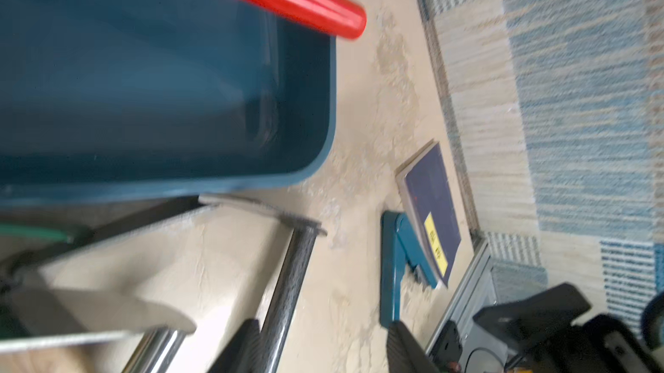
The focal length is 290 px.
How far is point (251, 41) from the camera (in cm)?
26.0
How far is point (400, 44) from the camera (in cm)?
42.1
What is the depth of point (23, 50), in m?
0.165
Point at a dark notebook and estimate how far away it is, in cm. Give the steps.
Location: (421, 180)
Edges: (417, 157), (446, 285)
Size in pixels = √((446 − 417)² + (285 − 157)²) = 131 px
Actual size ≈ 19.4 cm
Depth = focal length × actual size / size in pixels = 290 × 19.4 / 131 = 42.9 cm
